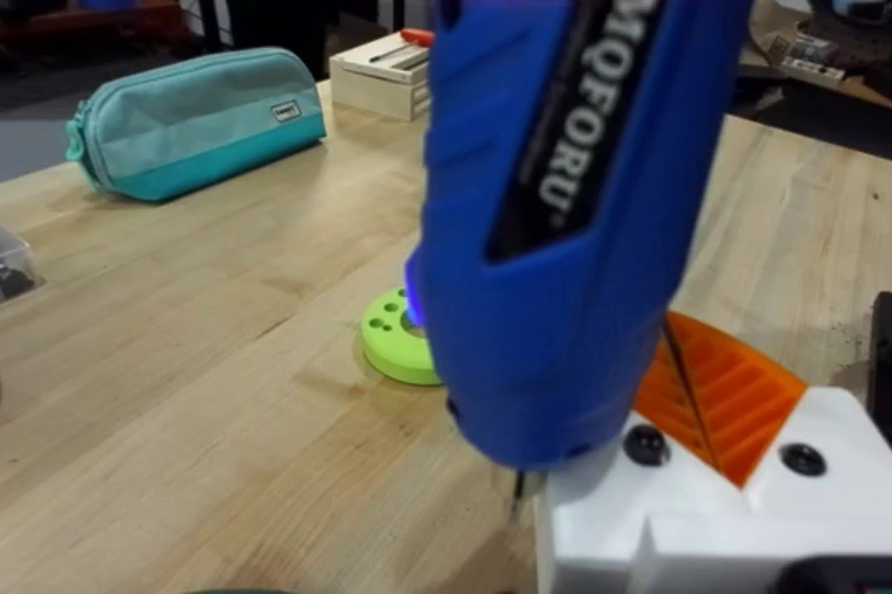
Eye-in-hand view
gripper aperture needed for the teal pouch? Round it. Say it as you would aloud. eleven centimetres
What's the camera's distance to the teal pouch? Round it. Say it as you would aloud. fifty-three centimetres
What would the teal pouch measure tip to tip? Round it. Say it as you would aloud. twenty-three centimetres
What's the as-the-crow-flies distance from the green round disc @ x=393, y=337 to the teal pouch @ x=197, y=114? Round it. Say it as you would aloud. thirty-one centimetres
